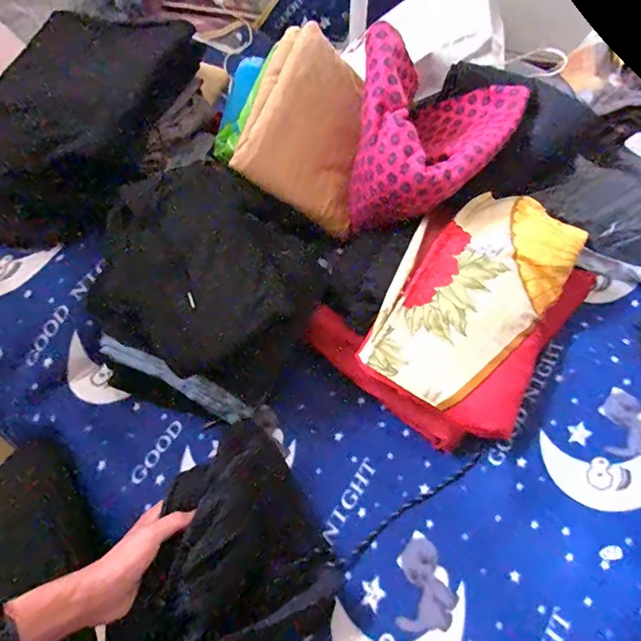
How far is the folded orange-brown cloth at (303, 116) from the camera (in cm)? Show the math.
Edges: (314, 21), (314, 221)
Actual span ~ 33.1 cm
Apparent span = 221 - 21 = 200 px
Focal length ~ 450 px
Distance from the camera = focal length * actual span / apparent span = 450 * 33.1 / 200 = 74.5 cm
